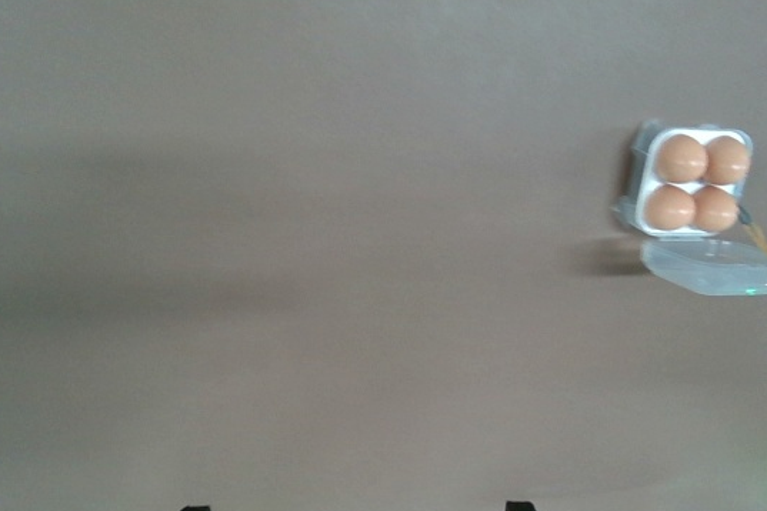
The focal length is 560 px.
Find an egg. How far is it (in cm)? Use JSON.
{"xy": [682, 160], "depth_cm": 48.5}
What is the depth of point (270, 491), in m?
0.609
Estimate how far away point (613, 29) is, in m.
0.478
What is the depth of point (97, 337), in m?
0.504
